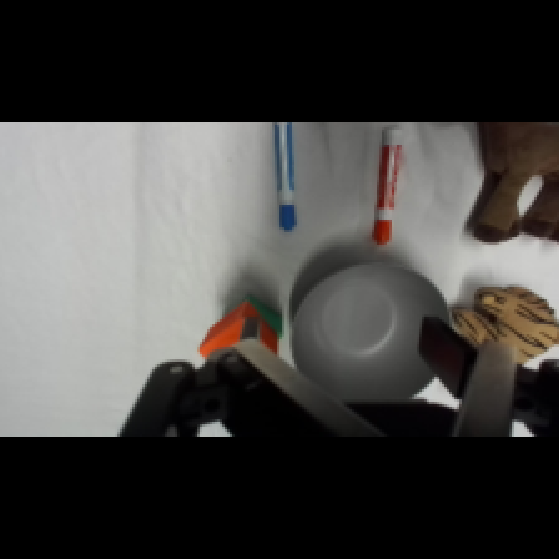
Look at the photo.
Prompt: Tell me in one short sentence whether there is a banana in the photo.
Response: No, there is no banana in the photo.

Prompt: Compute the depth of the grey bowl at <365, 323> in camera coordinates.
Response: ~0.385 meters.

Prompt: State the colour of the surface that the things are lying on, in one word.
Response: White

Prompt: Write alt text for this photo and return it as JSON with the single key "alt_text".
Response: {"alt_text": "View from above of a grey bowl, two markers, an orange and green object and parts of soft toys on a white surface, with dark gripper fingers at the bottom edge."}

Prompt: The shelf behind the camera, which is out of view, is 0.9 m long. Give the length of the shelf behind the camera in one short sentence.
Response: The shelf behind the camera is 0.9 m long.

